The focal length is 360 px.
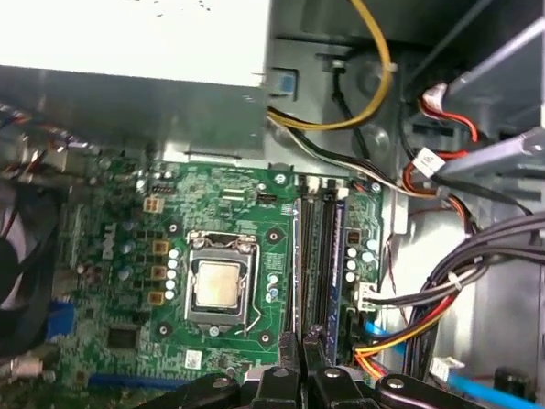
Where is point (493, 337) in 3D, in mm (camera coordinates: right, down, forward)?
(179, 107, 288)

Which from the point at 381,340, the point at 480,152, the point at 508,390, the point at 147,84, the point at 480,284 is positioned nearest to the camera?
the point at 147,84

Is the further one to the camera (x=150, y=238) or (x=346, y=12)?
(x=150, y=238)

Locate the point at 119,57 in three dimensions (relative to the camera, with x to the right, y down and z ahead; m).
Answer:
(-0.056, -0.054, 0.134)

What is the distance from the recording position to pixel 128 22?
13.4 cm

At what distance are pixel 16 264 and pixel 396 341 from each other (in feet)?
0.713

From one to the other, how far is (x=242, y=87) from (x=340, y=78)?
0.583ft

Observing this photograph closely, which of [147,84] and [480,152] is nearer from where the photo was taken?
[147,84]

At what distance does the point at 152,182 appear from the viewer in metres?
0.272

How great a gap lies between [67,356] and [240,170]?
0.185 metres

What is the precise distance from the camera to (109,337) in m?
0.262

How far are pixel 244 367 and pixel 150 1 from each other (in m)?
0.235

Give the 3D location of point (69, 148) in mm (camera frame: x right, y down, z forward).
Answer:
(-143, -40, 255)

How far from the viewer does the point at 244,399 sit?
0.098m

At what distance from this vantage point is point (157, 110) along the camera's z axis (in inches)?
6.95

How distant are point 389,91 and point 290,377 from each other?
0.248m

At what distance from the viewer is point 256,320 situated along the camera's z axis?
0.865 ft

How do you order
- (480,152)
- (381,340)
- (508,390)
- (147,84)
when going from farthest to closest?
(508,390) → (381,340) → (480,152) → (147,84)

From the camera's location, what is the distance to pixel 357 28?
266 mm

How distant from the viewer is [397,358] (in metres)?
0.260

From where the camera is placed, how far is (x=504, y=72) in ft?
0.601

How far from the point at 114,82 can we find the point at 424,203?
0.238 metres
